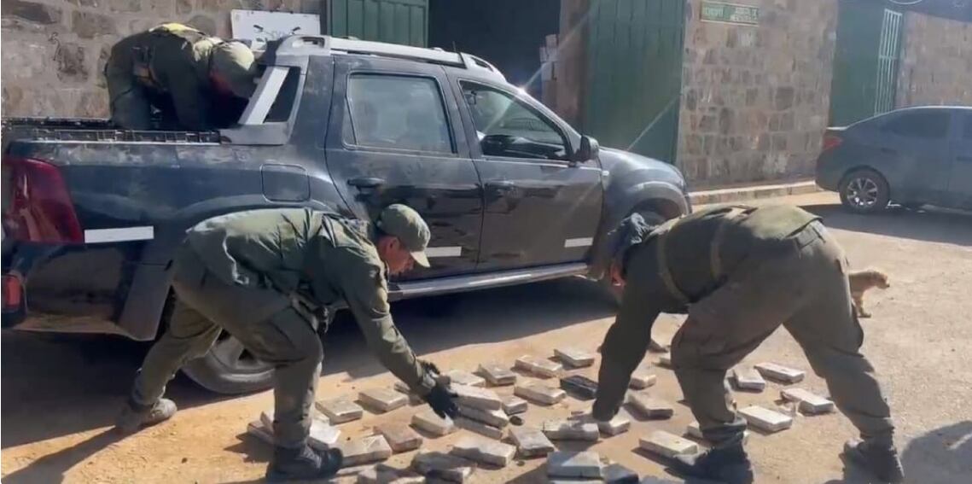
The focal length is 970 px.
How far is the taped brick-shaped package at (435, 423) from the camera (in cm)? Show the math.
Edge pixels: (413, 414), (451, 432)
Actual span ≈ 20.0 cm
Span in pixels = √((451 - 413)² + (432 - 414)²) = 42 px
Distance = focal length · actual span / span in pixels = 970 · 20.0 / 42 = 461.9 cm
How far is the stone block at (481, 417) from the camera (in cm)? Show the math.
Edge pixels: (459, 415), (509, 420)
Actual span ≈ 24.4 cm
Span in pixels = √((509 - 459)² + (420 - 415)²) = 50 px
Distance = focal length · actual span / span in pixels = 970 · 24.4 / 50 = 473.4 cm
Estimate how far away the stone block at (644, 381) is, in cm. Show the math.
Edge pixels: (629, 380), (656, 380)
Actual span ≈ 15.0 cm
Span in pixels = 656 - 629 = 27 px
Distance = focal length · actual span / span in pixels = 970 · 15.0 / 27 = 538.9 cm
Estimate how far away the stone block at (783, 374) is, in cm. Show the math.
Edge pixels: (754, 367), (803, 379)
Actual span ≈ 29.6 cm
Span in pixels = √((803 - 754)² + (379 - 367)²) = 50 px
Distance = focal length · actual span / span in pixels = 970 · 29.6 / 50 = 574.2 cm
